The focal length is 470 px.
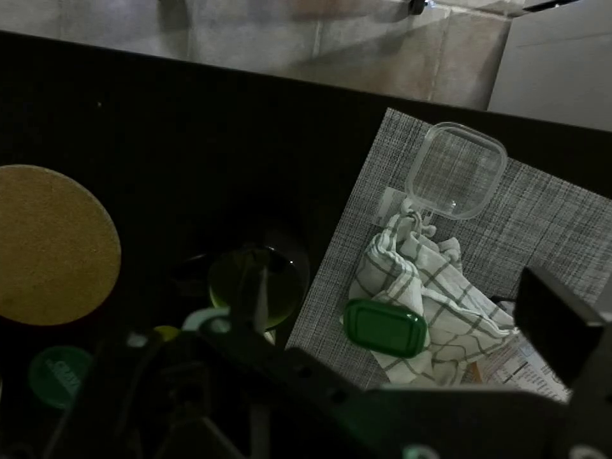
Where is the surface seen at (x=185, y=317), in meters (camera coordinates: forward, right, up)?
(0.543, -0.141, -0.103)

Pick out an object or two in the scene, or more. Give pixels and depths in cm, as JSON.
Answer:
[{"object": "grey woven placemat", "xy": [553, 204], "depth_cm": 52.7}, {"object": "crumpled checked cloth", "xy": [445, 287], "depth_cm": 50.3}]

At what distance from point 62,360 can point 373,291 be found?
0.372 meters

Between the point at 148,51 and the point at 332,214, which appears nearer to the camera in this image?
the point at 332,214

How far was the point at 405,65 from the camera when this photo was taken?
3.845ft

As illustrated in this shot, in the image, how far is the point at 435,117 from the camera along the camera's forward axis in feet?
1.584

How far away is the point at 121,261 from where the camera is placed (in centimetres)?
51.7

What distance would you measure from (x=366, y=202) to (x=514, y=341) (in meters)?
0.226

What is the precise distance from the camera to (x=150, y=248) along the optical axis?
515mm

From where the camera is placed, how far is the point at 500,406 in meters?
0.091

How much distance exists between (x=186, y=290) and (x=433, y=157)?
0.286 metres

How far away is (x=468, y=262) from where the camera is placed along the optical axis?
1.806ft

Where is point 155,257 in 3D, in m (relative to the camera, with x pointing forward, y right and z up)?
(0.519, -0.167, -0.031)

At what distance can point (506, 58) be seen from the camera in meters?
1.155

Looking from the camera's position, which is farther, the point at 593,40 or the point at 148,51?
the point at 148,51

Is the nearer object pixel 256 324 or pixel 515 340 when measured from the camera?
pixel 256 324

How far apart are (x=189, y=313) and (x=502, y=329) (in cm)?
34.7

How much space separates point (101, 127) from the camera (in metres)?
0.472
